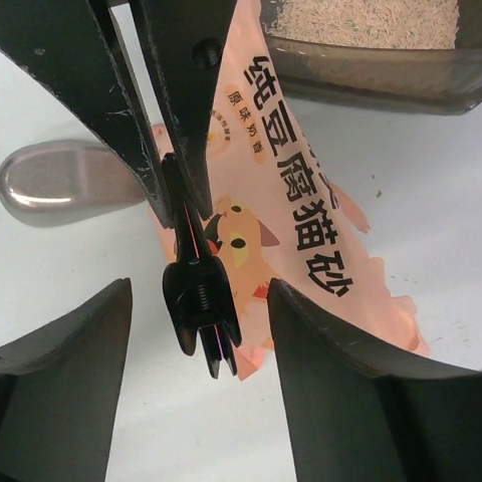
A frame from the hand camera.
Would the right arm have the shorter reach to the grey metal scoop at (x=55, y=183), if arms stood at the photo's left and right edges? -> No
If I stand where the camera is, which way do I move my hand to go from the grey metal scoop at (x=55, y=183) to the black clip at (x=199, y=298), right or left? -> Right
